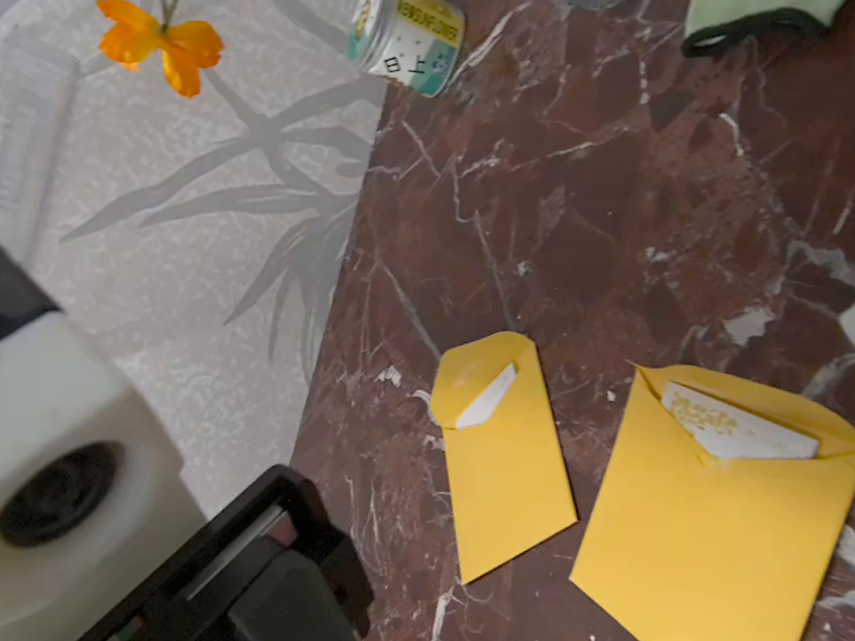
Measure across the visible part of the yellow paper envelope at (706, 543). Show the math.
Actual size ≈ 10.5 cm
Edge pixels: (596, 504), (820, 585)
Apparent size = sqrt((820 - 596)^2 + (585 - 504)^2) = 238 px
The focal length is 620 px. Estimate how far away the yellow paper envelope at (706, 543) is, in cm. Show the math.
Distance = focal length * actual size / apparent size = 620 * 10.5 / 238 = 27.4 cm
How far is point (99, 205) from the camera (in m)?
0.704
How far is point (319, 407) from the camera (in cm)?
72.9
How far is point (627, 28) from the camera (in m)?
0.377
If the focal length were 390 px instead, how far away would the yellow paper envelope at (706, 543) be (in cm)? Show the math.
Distance = focal length * actual size / apparent size = 390 * 10.5 / 238 = 17.2 cm
